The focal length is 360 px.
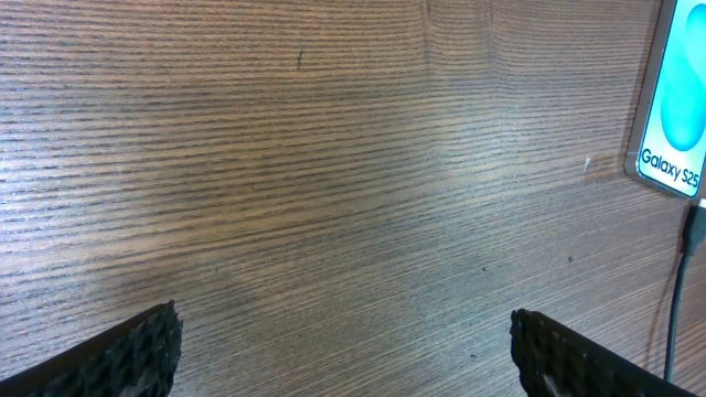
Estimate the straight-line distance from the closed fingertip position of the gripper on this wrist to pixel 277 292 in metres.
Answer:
0.050

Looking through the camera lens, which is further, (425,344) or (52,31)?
(425,344)

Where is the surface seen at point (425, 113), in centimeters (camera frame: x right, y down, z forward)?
(3.1, -3.8, 15.7)

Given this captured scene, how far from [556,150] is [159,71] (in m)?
0.190

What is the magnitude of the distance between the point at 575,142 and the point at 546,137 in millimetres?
23

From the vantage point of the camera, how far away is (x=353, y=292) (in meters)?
0.149

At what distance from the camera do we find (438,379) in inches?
6.70

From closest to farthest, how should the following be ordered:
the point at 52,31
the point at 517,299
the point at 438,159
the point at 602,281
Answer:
the point at 52,31 < the point at 438,159 < the point at 517,299 < the point at 602,281

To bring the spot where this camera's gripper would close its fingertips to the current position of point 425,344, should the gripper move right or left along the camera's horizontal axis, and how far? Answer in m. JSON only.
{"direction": "right", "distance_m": 0.034}

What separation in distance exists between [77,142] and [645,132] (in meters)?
0.281

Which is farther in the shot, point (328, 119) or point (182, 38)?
point (328, 119)

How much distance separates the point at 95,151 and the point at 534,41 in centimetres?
19.8

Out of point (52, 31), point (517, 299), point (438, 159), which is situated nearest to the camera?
point (52, 31)

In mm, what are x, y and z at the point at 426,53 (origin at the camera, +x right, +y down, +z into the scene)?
(32, -64, 156)

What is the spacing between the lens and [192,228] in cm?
12.3

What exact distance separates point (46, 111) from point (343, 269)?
111 mm

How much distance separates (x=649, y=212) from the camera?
231 millimetres

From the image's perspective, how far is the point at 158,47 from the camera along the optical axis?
115mm

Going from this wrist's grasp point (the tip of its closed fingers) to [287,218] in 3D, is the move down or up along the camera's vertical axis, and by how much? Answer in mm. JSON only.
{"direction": "up", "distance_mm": 27}

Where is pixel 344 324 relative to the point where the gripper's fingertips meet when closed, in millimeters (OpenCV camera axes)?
(-3, 18, 53)

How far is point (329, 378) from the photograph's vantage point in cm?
14.7

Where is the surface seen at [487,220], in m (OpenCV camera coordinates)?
(0.066, 0.010, 0.176)

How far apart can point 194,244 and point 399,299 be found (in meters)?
0.088

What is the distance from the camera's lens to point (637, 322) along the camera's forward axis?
0.767 ft

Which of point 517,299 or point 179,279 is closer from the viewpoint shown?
point 179,279

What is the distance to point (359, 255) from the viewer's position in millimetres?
149

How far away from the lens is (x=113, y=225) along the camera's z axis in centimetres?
11.3
